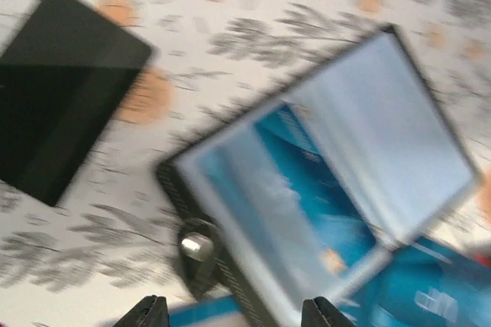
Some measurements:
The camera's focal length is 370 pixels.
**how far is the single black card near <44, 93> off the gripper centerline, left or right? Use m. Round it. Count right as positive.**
-0.08

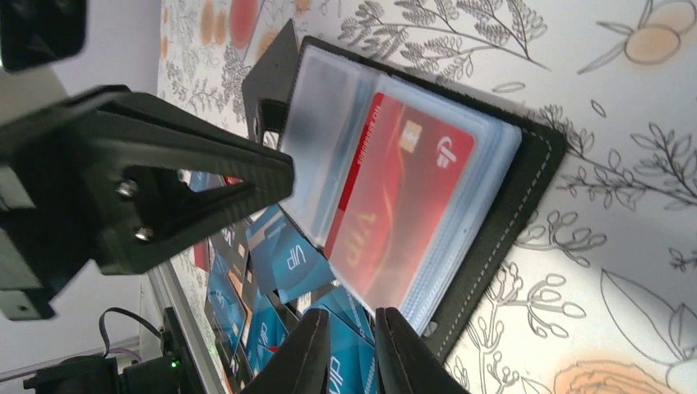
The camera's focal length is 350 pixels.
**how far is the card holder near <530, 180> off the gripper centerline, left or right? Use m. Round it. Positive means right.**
0.05

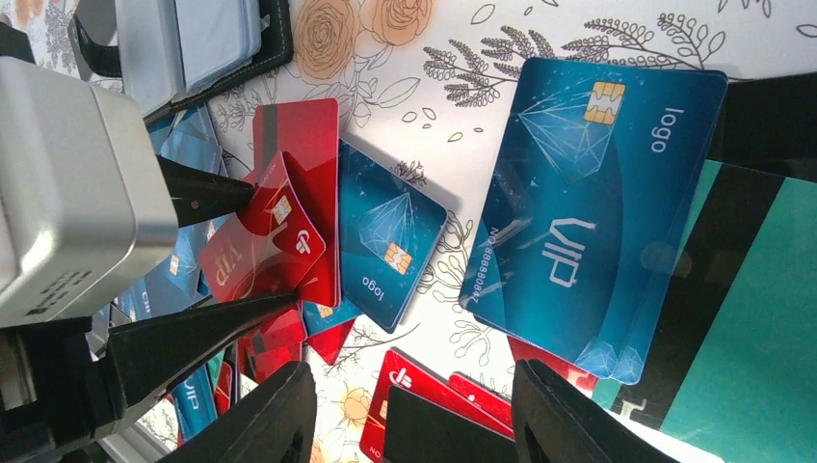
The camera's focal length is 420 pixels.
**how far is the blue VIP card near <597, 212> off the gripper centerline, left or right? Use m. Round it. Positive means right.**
0.05

